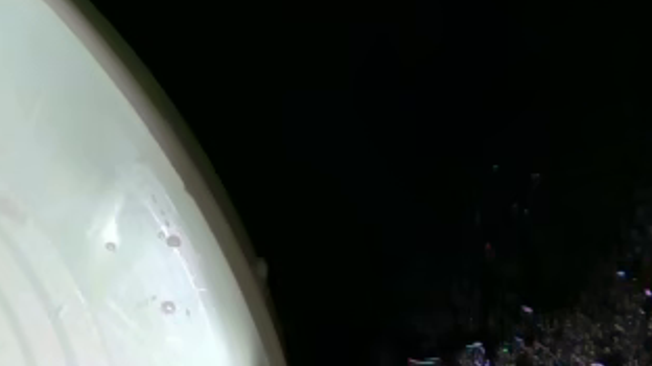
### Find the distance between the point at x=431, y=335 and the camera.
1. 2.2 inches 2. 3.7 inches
2. 3.7 inches

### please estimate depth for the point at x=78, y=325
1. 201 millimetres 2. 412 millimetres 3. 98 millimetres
3. 98 millimetres

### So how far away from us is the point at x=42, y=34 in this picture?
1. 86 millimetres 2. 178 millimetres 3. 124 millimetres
1. 86 millimetres

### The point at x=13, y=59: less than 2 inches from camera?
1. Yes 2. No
2. No

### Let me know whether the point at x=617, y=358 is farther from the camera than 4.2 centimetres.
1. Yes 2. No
1. Yes

